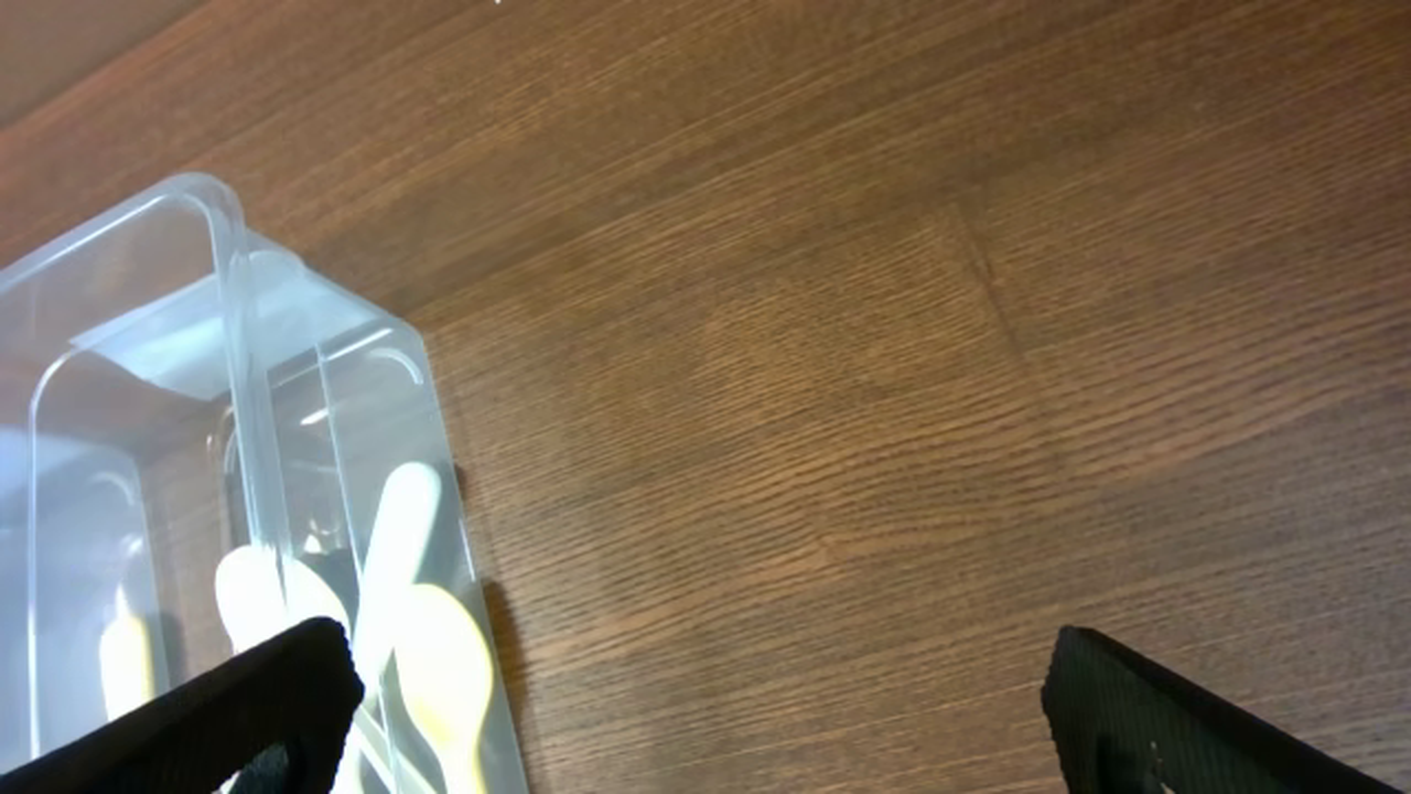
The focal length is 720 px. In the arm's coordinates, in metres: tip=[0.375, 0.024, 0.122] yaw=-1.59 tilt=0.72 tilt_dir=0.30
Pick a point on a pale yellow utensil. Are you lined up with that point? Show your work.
Pale yellow utensil: pixel (437, 647)
Where the gripper would land, going straight down: (815, 610)
Gap right in the picture ≈ -0.124 m
Gap up in the picture ≈ -0.014 m
Picture right, in the arm's axes = (cos(yaw), sin(yaw)) = (cos(-1.59), sin(-1.59)) = (-0.019, -1.000)
Picture up, in the arm's axes = (-sin(yaw), cos(yaw)) = (1.000, -0.019)
Move = gap right · picture right + gap up · picture up = -0.124 · (-0.019, -1.000) + (-0.014) · (1.000, -0.019) = (-0.012, 0.124) m
Goal = tip + move = (0.375, 0.024) + (-0.012, 0.124) = (0.363, 0.148) m
Length of the move = √((-0.012)² + 0.124²) = 0.125 m
Lined up (within 0.02 m)? 0.125 ≥ 0.02, so no
